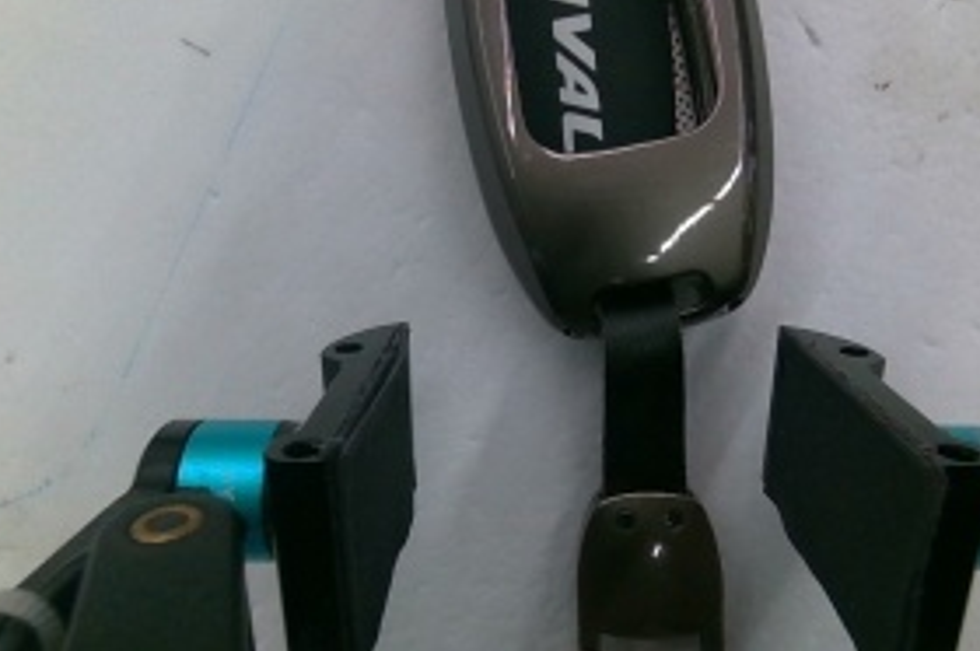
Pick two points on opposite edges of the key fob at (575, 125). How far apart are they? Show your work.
Real span: about 4.0 cm
Edges: (470, 136), (769, 106)
Span in the image = sqrt((769 - 470)^2 + (136 - 106)^2) = 301 px
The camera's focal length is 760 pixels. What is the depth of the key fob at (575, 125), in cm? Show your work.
Distance from the camera = focal length * real span / span in the image = 760 * 4.0 / 301 = 10.1 cm
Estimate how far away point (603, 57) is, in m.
0.100
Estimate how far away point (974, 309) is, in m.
0.112
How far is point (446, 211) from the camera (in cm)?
11.8
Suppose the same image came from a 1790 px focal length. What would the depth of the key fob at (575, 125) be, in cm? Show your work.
Distance from the camera = focal length * real span / span in the image = 1790 * 4.0 / 301 = 23.8 cm
